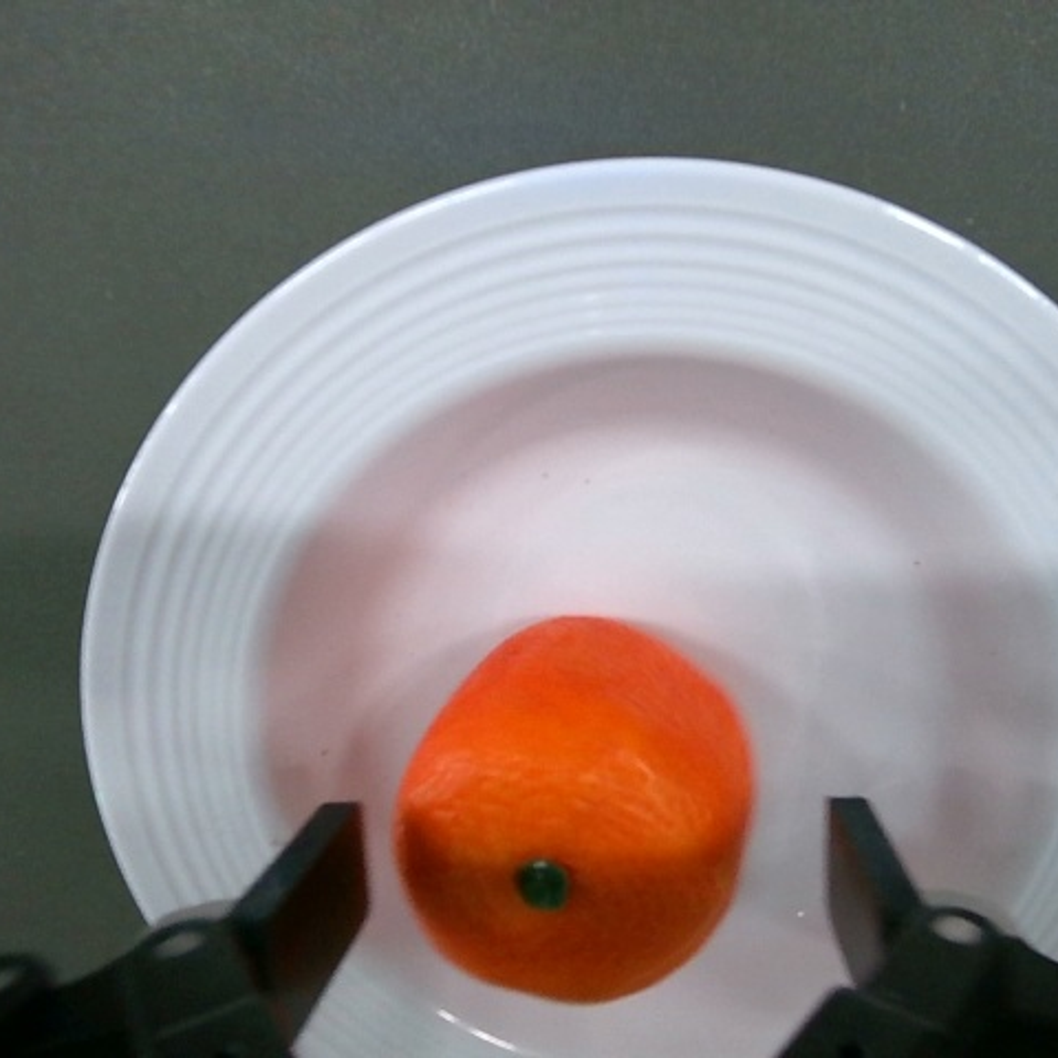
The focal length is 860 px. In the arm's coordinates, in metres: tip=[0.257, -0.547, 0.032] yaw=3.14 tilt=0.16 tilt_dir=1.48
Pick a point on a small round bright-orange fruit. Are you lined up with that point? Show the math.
Small round bright-orange fruit: at (578, 832)
Spot straight below the gripper: (598, 861)
Offset right in the image ≈ -0.001 m
Offset up in the image ≈ 0.022 m
Image right, in the arm's axes = (cos(yaw), sin(yaw)) = (cos(3.14), sin(3.14)) = (-1.000, 0.002)
Image up, in the arm's axes = (-sin(yaw), cos(yaw)) = (-0.002, -1.000)
Move = offset right * image right + offset up * image up = -0.001 * (-1.000, 0.002) + 0.022 * (-0.002, -1.000) = (0.001, -0.022) m
Target = tip + move = (0.257, -0.547) + (0.001, -0.022) = (0.258, -0.569) m
Distance to move = sqrt(0.001^2 + (-0.022)^2) = 0.022 m
Lined up (within 0.02 m)? 0.022 >= 0.02, so no
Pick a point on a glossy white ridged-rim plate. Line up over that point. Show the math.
Glossy white ridged-rim plate: at (272, 444)
Spot straight below the gripper: (598, 861)
Offset right in the image ≈ -0.057 m
Offset up in the image ≈ 0.081 m
Image right, in the arm's axes = (cos(yaw), sin(yaw)) = (cos(3.14), sin(3.14)) = (-1.000, 0.002)
Image up, in the arm's axes = (-sin(yaw), cos(yaw)) = (-0.002, -1.000)
Move = offset right * image right + offset up * image up = -0.057 * (-1.000, 0.002) + 0.081 * (-0.002, -1.000) = (0.057, -0.081) m
Target = tip + move = (0.257, -0.547) + (0.057, -0.081) = (0.314, -0.628) m
Distance to move = sqrt(0.057^2 + (-0.081)^2) = 0.099 m
Already lined up (within 0.02 m)? 0.099 >= 0.02, so no
